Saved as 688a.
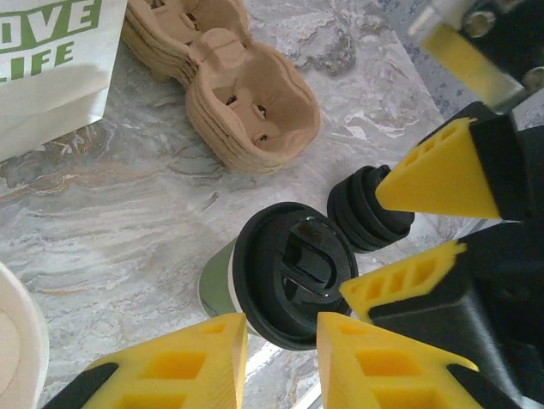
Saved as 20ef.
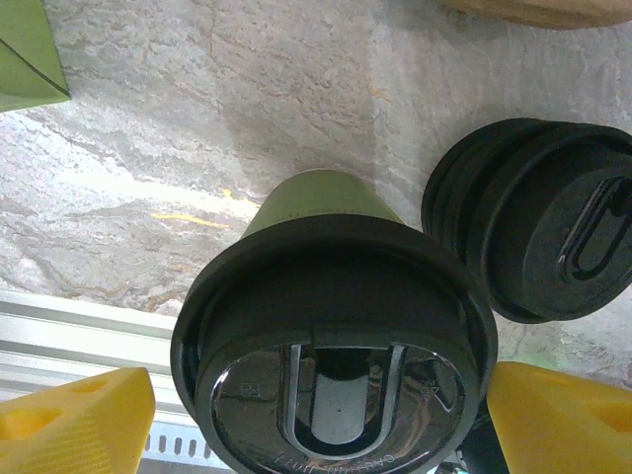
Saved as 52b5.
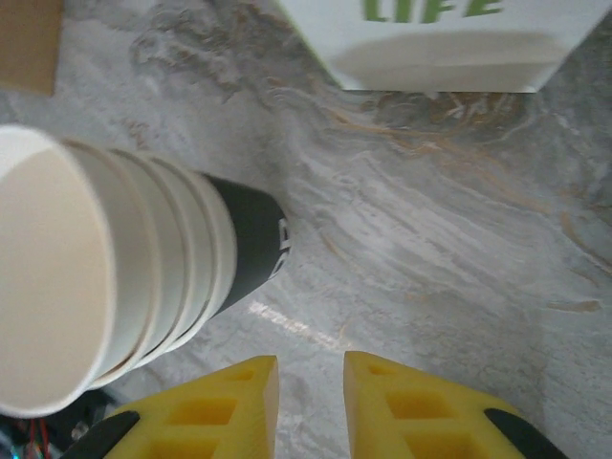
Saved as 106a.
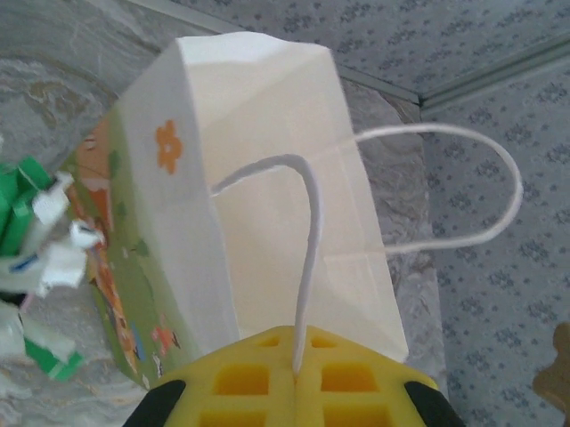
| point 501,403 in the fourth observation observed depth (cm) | 70.7 |
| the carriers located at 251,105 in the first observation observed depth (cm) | 32.8 |
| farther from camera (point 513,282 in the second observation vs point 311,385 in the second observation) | point 513,282 in the second observation |
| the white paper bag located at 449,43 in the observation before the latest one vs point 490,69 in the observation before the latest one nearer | white paper bag located at 449,43 in the observation before the latest one |
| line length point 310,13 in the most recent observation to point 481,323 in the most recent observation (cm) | 69.1 |
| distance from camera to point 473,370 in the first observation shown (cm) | 6.0 |
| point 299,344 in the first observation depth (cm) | 18.5 |
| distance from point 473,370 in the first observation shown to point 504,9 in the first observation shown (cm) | 7.8 |
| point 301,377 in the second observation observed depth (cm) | 8.0 |
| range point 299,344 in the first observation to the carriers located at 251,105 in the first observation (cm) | 22.7 |
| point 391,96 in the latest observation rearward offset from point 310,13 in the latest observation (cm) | 22.2 |
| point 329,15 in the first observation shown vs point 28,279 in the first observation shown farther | point 329,15 in the first observation shown |
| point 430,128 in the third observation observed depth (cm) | 21.8 |
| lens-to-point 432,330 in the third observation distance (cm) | 22.3 |
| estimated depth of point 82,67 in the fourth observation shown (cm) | 37.0 |
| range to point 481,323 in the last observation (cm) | 74.1 |
